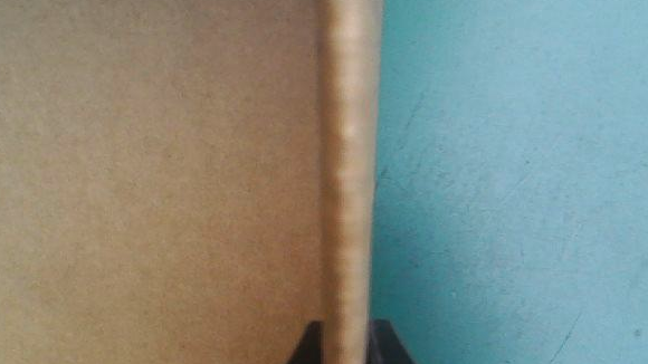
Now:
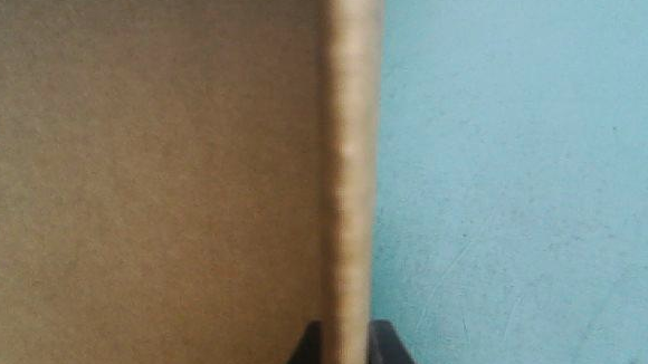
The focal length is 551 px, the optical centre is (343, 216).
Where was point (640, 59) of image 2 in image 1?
out of view
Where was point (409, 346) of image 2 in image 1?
[465, 267]
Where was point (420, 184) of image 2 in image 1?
[484, 112]
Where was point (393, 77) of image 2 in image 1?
[463, 5]
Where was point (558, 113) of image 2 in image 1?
[634, 37]
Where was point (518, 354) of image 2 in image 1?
[575, 278]
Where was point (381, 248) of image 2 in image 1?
[442, 174]
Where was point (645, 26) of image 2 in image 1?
out of view
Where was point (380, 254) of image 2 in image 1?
[441, 179]
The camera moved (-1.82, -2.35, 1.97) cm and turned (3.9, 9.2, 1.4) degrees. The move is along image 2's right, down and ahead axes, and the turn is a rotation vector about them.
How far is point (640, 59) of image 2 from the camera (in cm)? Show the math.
Same point in image 1: out of view, so can't triangulate
Estimated depth ≈ 36.4 cm
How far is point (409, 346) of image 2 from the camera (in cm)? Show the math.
Same point in image 1: (465, 267)
Lens distortion: small
Corrected for the turn = (465, 267) rotated by (-3.9, -9.2, -1.4) degrees = (377, 302)
Disparity in y = 302 − 346 = -44 px
Pixels from centre = 302 − 216 = 86 px
Depth = (focal length × move down − pixels from centre × move ahead) / disparity = (551 × (-2.35) − 86 × 1.97) / (-44) = (-1294.85 − 169.42) / (-44) = -1464.27 / (-44) = 33.3 cm
